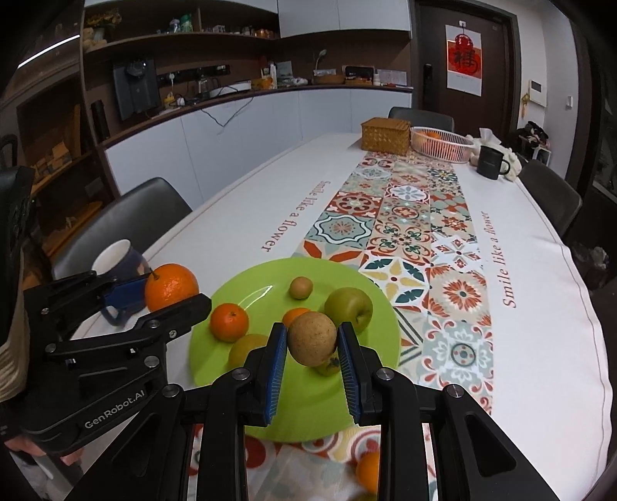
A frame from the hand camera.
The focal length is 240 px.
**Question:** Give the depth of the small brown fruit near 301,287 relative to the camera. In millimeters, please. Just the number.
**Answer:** 273

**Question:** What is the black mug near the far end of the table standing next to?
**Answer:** The black mug is next to a white basket with open sides.

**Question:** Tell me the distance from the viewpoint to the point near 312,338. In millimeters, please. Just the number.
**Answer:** 108

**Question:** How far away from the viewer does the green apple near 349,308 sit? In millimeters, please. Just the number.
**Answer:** 219

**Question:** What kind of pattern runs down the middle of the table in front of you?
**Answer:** Colourful floral and geometric tiles

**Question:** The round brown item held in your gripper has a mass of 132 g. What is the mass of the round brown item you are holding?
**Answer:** 132 g

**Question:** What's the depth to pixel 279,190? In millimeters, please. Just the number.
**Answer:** 534

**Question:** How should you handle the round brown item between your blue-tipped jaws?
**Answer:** Hold it with a gentle but steady grip so it neither slips nor gets bruised.

